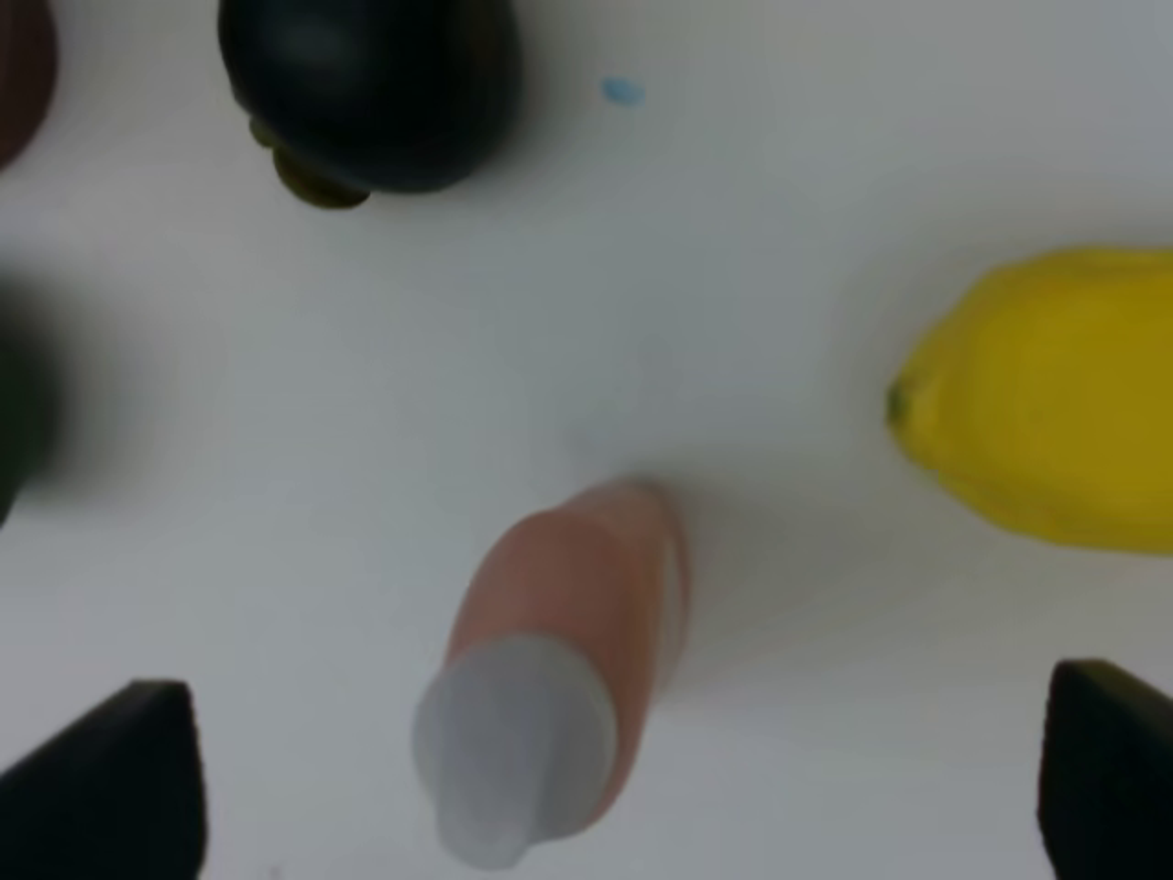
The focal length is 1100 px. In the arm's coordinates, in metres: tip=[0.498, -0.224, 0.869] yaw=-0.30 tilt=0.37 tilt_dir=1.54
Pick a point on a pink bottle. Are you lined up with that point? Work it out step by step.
Pink bottle: at (548, 679)
Spot straight below the gripper: (656, 611)
Error right in the image ≈ -0.015 m
Error up in the image ≈ -0.003 m
Image right, in the arm's axes = (cos(yaw), sin(yaw)) = (cos(-0.30), sin(-0.30)) = (0.955, -0.296)
Image up, in the arm's axes = (-sin(yaw), cos(yaw)) = (0.296, 0.955)
Move = error right × image right + error up × image up = -0.015 × (0.955, -0.296) + (-0.003) × (0.296, 0.955) = (-0.015, 0.002) m
Target = tip + move = (0.498, -0.224) + (-0.015, 0.002) = (0.483, -0.222) m
Distance to move = √((-0.015)² + 0.002²) = 0.015 m
Lined up (within 0.02 m)? 0.015 < 0.02, so yes
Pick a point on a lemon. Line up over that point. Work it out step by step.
Lemon: at (1056, 393)
Spot straight below the gripper: (656, 611)
Error right in the image ≈ 0.072 m
Error up in the image ≈ 0.037 m
Image right, in the arm's axes = (cos(yaw), sin(yaw)) = (cos(-0.30), sin(-0.30)) = (0.955, -0.296)
Image up, in the arm's axes = (-sin(yaw), cos(yaw)) = (0.296, 0.955)
Move = error right × image right + error up × image up = 0.072 × (0.955, -0.296) + 0.037 × (0.296, 0.955) = (0.080, 0.014) m
Target = tip + move = (0.498, -0.224) + (0.080, 0.014) = (0.578, -0.210) m
Distance to move = √(0.080² + 0.014²) = 0.081 m
Lined up already (within 0.02 m)? 0.081 ≥ 0.02, so no
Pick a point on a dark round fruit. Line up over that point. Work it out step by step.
Dark round fruit: at (367, 94)
Spot straight below the gripper: (656, 611)
Error right in the image ≈ -0.055 m
Error up in the image ≈ 0.095 m
Image right, in the arm's axes = (cos(yaw), sin(yaw)) = (cos(-0.30), sin(-0.30)) = (0.955, -0.296)
Image up, in the arm's axes = (-sin(yaw), cos(yaw)) = (0.296, 0.955)
Move = error right × image right + error up × image up = -0.055 × (0.955, -0.296) + 0.095 × (0.296, 0.955) = (-0.024, 0.107) m
Target = tip + move = (0.498, -0.224) + (-0.024, 0.107) = (0.474, -0.117) m
Distance to move = √((-0.024)² + 0.107²) = 0.110 m
Lined up already (within 0.02 m)? 0.110 ≥ 0.02, so no
